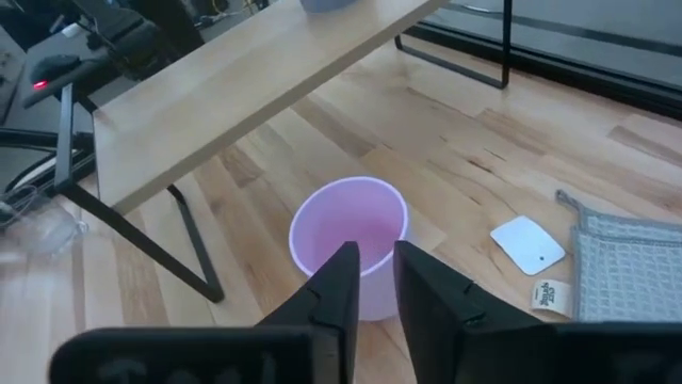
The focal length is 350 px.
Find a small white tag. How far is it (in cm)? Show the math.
Location: (550, 299)
Edges: (550, 309), (557, 281)
Size in the image = sqrt((557 - 550)**2 + (309 - 281)**2) = 29 px
Real size ~ 2.2 cm
Distance from the camera = focal length * real size / size in the image = 350 * 2.2 / 29 = 26.6 cm
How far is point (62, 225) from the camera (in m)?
0.49
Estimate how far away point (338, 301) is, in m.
0.07
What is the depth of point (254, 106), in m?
0.27
